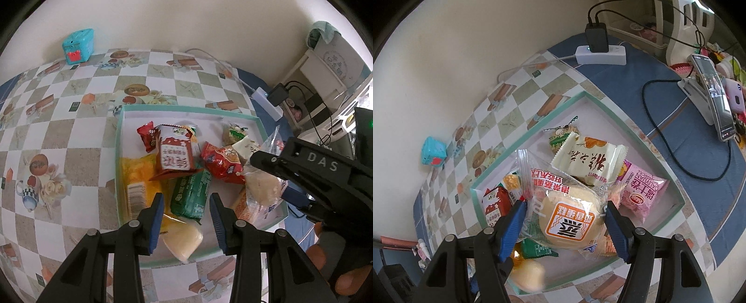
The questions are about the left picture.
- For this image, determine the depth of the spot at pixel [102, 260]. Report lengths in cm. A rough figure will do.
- It's 5 cm away.
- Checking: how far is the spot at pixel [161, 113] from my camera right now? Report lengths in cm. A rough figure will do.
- Roughly 24 cm from the viewpoint.
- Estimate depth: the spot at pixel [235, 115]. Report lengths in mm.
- Estimated at 277 mm.
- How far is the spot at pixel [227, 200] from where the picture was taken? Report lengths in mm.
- Roughly 225 mm from the viewpoint.
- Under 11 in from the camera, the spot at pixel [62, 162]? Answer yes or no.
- yes
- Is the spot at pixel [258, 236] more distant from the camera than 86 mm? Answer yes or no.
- no
